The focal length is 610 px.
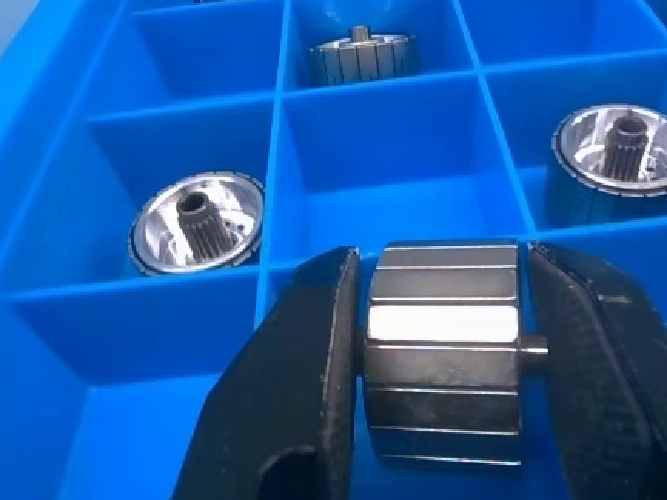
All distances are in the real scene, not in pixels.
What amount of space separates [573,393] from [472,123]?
0.10 meters

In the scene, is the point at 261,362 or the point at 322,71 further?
the point at 322,71

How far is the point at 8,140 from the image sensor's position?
124 mm

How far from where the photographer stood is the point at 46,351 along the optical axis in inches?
4.98

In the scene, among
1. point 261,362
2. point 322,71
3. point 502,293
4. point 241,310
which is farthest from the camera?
point 322,71

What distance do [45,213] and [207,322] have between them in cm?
4.3

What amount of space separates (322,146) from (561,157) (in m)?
0.06

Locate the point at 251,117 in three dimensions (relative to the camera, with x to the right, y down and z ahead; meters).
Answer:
(-0.021, -0.034, 0.156)

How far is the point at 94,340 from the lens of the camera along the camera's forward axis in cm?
12.6

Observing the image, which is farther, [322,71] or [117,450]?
[322,71]

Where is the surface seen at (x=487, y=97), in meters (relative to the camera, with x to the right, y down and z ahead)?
(0.037, -0.037, 0.143)

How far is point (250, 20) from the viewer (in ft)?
0.63

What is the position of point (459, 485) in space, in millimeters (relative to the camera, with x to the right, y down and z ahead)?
(20, 38, 99)

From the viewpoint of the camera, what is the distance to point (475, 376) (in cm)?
8.6

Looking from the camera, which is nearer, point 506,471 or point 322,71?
point 506,471

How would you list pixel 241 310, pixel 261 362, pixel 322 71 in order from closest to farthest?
pixel 261 362
pixel 241 310
pixel 322 71

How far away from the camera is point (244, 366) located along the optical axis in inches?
2.72

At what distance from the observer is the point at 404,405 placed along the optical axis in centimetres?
8.9

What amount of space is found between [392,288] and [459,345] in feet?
0.05

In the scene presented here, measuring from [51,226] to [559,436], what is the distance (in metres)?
0.11

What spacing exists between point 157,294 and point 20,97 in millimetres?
55

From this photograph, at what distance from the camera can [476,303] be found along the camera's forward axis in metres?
0.09

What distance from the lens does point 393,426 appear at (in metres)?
0.09
